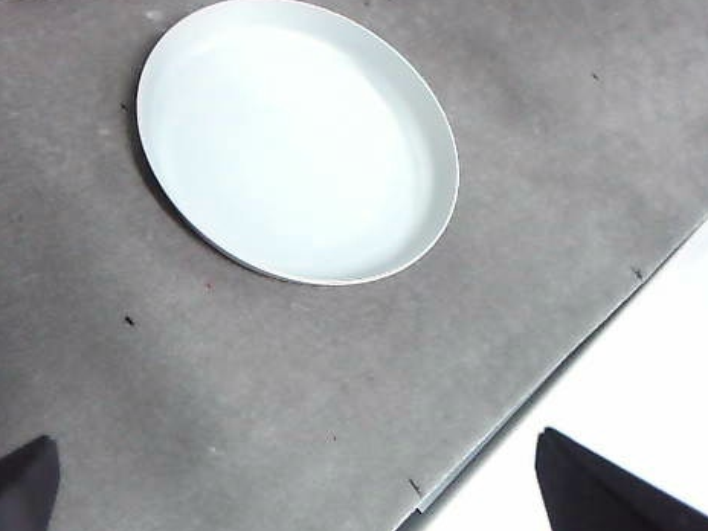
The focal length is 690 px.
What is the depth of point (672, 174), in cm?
50.3
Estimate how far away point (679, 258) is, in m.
0.48
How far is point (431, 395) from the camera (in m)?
0.36
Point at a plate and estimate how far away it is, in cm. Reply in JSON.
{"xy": [296, 138], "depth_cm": 39.8}
